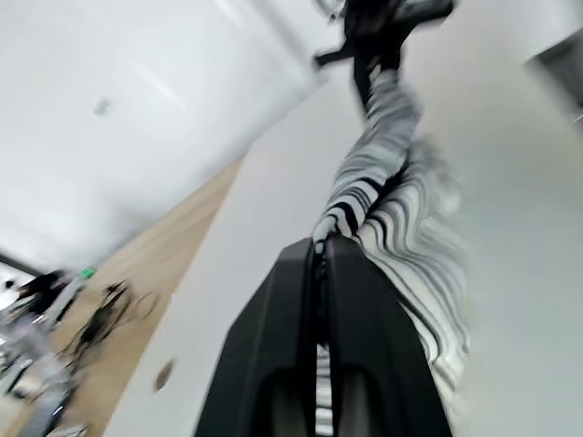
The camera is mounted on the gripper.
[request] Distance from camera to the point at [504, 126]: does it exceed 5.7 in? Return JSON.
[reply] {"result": true}
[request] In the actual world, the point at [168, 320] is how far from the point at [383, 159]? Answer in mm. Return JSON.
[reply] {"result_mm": 502}
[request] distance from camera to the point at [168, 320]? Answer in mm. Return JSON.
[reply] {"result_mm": 506}
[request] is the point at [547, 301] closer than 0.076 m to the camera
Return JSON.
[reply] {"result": false}
